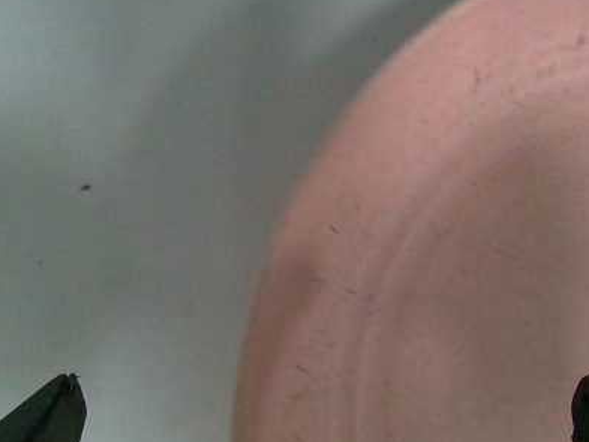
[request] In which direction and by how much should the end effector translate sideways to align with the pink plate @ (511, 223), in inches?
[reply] Approximately 2.0 in right.
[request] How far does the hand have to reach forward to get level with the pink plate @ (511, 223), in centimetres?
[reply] 4.9 cm forward.
